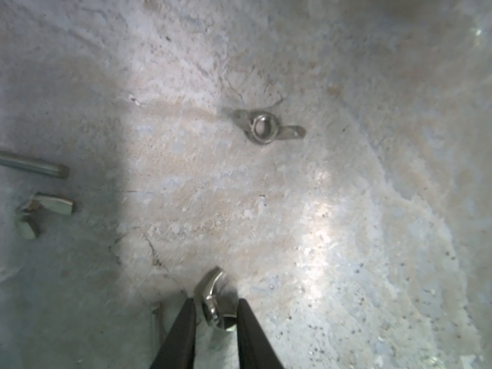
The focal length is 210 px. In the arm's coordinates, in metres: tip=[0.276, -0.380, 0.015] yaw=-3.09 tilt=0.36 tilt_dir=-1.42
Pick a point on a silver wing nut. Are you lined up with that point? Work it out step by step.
Silver wing nut: pixel (209, 296)
Spot straight below the gripper: (217, 296)
Offset right in the picture ≈ -0.004 m
Offset up in the picture ≈ 0.000 m
Picture right, in the arm's axes = (cos(yaw), sin(yaw)) = (cos(-3.09), sin(-3.09)) = (-0.999, -0.052)
Picture up, in the arm's axes = (-sin(yaw), cos(yaw)) = (0.052, -0.999)
Move = offset right × picture right + offset up × picture up = -0.004 × (-0.999, -0.052) + 0.000 × (0.052, -0.999) = (0.004, 0.000) m
New position = tip + move = (0.276, -0.380) + (0.004, 0.000) = (0.280, -0.380) m
Length of the move = √(0.004² + 0.000²) = 0.004 m
Lined up (within 0.02 m)? 0.004 < 0.02, so yes
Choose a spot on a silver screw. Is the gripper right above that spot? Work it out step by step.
Silver screw: pixel (11, 159)
Spot straight below the gripper: (217, 296)
Offset right in the picture ≈ -0.092 m
Offset up in the picture ≈ 0.062 m
Picture right, in the arm's axes = (cos(yaw), sin(yaw)) = (cos(-3.09), sin(-3.09)) = (-0.999, -0.052)
Picture up, in the arm's axes = (-sin(yaw), cos(yaw)) = (0.052, -0.999)
Move = offset right × picture right + offset up × picture up = -0.092 × (-0.999, -0.052) + 0.062 × (0.052, -0.999) = (0.095, -0.057) m
New position = tip + move = (0.276, -0.380) + (0.095, -0.057) = (0.371, -0.437) m
Length of the move = √(0.095² + (-0.057)²) = 0.111 m
Lined up (within 0.02 m)? 0.111 ≥ 0.02, so no
